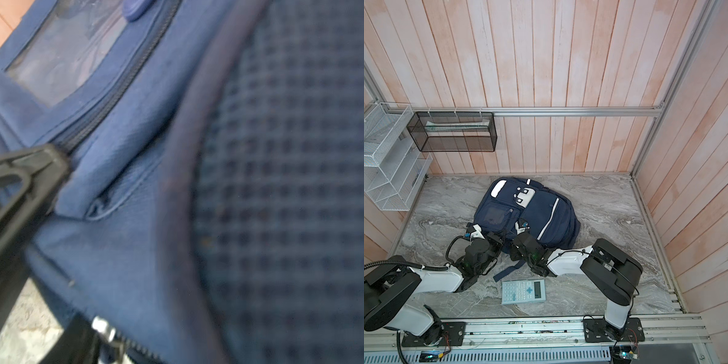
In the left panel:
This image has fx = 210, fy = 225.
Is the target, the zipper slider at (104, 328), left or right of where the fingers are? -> Measured against the claw, the zipper slider at (104, 328) lies left.
